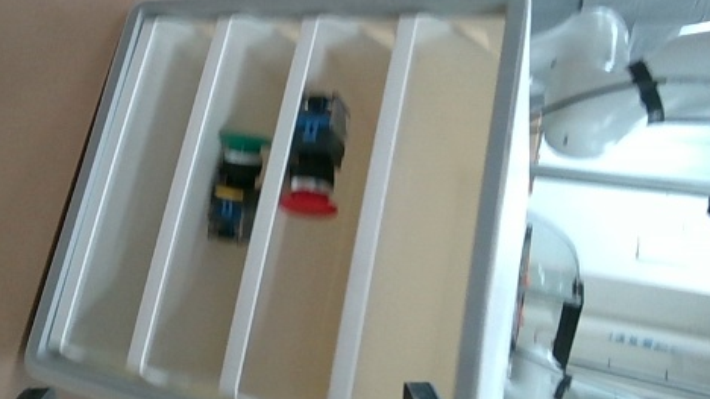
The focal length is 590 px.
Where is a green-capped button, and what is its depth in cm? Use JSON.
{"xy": [232, 184], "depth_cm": 42.3}
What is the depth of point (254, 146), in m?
0.420
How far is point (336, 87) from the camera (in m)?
0.408
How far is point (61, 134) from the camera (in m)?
0.408
